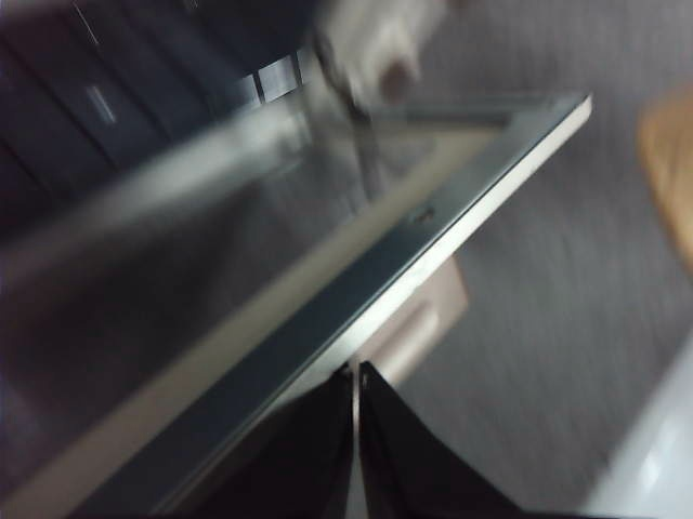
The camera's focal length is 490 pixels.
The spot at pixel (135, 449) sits 10.6 cm from the camera.
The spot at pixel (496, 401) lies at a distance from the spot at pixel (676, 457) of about 14.6 cm.
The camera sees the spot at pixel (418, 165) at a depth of 17.2 cm.
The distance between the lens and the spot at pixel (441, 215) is 13.3 cm.
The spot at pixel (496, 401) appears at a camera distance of 31.0 cm.
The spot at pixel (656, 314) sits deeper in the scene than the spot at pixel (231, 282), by 11.6 cm.
